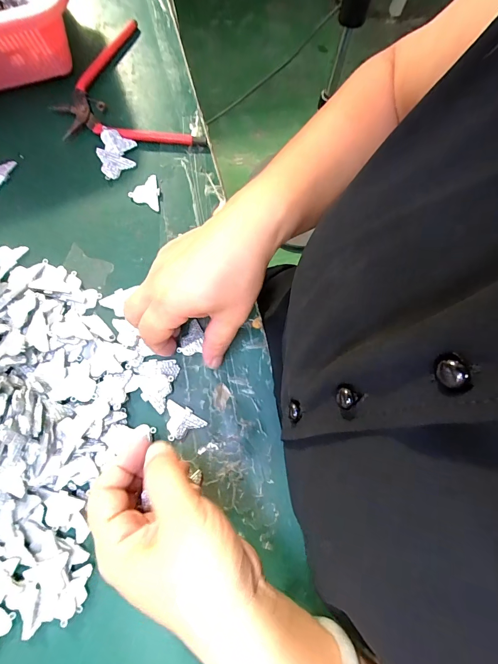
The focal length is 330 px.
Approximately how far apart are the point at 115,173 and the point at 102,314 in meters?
0.135

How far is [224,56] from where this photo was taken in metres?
1.139

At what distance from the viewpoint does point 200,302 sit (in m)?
0.213

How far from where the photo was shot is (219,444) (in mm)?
262

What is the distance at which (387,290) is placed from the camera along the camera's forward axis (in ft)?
0.487

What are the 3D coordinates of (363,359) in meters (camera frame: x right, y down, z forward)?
(0.052, 0.012, 0.149)

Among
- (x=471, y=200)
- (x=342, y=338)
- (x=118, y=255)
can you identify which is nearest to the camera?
(x=471, y=200)

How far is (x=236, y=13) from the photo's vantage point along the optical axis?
1.139 meters

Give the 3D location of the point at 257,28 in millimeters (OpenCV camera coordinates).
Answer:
(29, -1076, 1172)

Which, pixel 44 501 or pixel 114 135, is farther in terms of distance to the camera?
pixel 114 135

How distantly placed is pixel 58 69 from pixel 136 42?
0.287ft

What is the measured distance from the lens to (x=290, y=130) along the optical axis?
1.196 meters

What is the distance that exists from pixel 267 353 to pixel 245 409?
0.162 feet

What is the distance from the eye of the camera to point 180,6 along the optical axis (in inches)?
39.80

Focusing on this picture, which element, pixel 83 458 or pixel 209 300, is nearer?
pixel 209 300

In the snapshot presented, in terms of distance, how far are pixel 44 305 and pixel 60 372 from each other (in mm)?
58

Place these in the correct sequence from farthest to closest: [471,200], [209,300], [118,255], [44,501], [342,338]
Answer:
[118,255]
[44,501]
[209,300]
[342,338]
[471,200]

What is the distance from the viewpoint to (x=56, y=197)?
30.1 centimetres

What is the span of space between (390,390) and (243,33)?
149.7cm

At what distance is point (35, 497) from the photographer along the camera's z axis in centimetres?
24.2

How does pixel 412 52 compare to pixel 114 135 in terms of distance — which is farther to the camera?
pixel 114 135

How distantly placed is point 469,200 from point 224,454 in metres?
0.224

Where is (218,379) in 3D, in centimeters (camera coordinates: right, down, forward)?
(-2.5, 3.9, 27.2)
